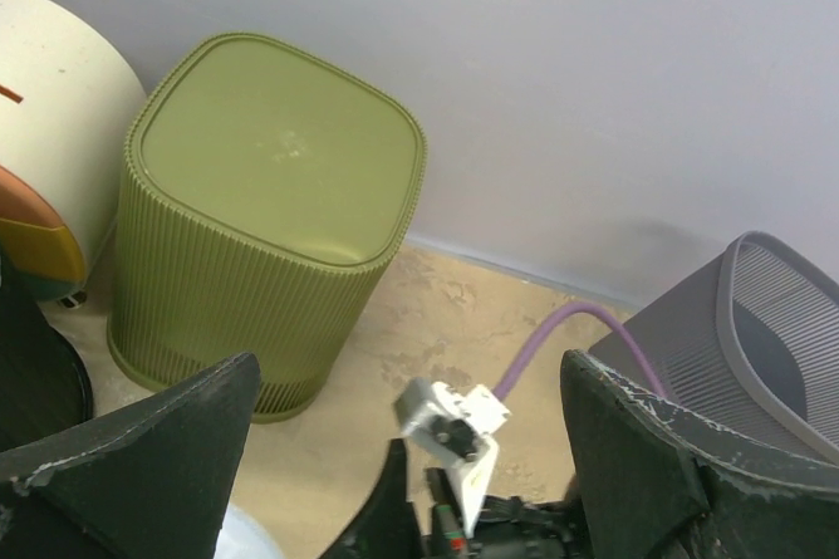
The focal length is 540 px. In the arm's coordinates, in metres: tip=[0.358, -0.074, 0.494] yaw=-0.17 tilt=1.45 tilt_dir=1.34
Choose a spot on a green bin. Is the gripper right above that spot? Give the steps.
Green bin: pixel (273, 171)
Where the gripper would land: (276, 492)
Offset right in the picture ≈ -0.038 m
Offset up in the picture ≈ 0.211 m
Picture right, in the arm's axes = (cos(yaw), sin(yaw)) = (cos(-0.17), sin(-0.17)) = (0.986, -0.169)
Picture up, in the arm's axes = (-sin(yaw), cos(yaw)) = (0.169, 0.986)
Move = offset right × picture right + offset up × picture up = -0.038 × (0.986, -0.169) + 0.211 × (0.169, 0.986) = (-0.002, 0.214) m
New position = tip + move = (0.358, -0.074) + (-0.002, 0.214) = (0.356, 0.140) m
Length of the move = √((-0.002)² + 0.214²) = 0.214 m
Lined up (within 0.02 m)? 0.214 ≥ 0.02, so no
